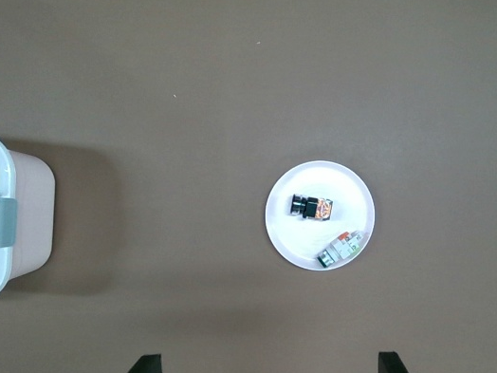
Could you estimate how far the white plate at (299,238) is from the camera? I'd say 63.4 cm.
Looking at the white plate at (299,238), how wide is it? 18.3 cm or so.
